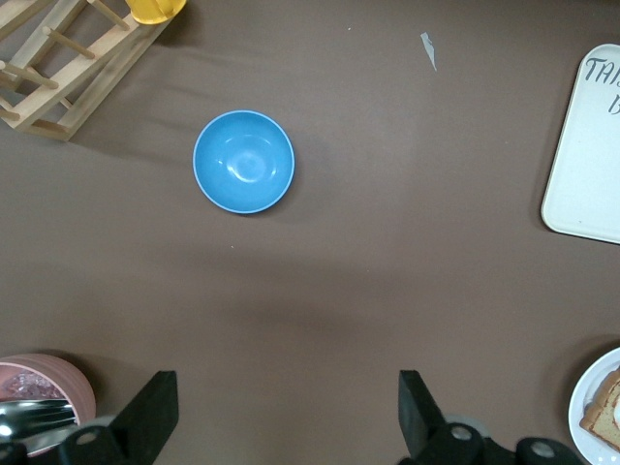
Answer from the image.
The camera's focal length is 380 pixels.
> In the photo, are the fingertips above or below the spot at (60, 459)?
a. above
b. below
a
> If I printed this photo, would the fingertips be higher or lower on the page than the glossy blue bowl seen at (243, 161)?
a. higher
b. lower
b
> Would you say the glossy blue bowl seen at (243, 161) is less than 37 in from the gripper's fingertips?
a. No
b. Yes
b
